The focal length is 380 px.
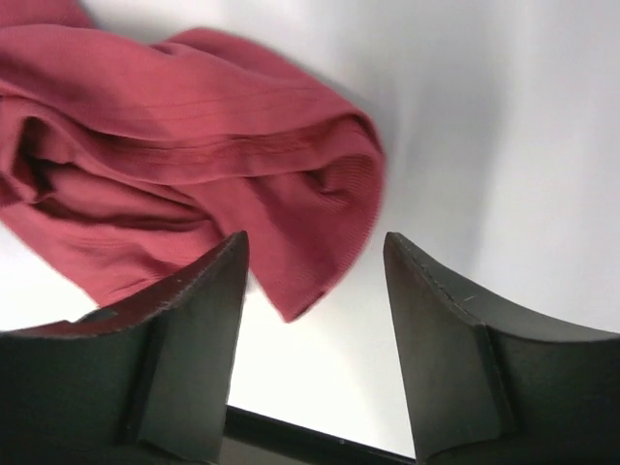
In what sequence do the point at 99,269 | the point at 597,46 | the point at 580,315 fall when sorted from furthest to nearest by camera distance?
1. the point at 99,269
2. the point at 580,315
3. the point at 597,46

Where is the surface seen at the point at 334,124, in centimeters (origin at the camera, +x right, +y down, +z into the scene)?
(0.8, -4.6, 15.9)

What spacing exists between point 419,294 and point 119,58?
16.7cm

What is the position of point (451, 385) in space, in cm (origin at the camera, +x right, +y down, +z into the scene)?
(2.9, 3.2, 8.1)

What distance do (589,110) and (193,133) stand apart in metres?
0.157

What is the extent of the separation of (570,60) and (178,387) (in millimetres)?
155

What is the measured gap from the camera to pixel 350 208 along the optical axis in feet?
0.558

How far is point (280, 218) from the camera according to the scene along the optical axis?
0.178 metres

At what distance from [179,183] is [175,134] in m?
0.023

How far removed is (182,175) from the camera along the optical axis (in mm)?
180

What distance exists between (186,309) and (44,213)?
0.618 feet

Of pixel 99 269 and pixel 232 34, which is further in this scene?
pixel 99 269

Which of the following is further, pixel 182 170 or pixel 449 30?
pixel 182 170

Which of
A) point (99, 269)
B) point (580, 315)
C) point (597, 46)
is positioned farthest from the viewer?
point (99, 269)

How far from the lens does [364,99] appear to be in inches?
6.24

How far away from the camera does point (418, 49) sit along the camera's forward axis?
144 millimetres

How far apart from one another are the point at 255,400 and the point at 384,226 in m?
0.153

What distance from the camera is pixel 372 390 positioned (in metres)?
0.209

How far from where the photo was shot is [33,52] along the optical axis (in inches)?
7.16

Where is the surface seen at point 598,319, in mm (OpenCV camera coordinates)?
(115, 34, 152)

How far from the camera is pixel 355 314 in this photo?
197 mm

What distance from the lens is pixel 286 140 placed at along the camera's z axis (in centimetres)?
16.6
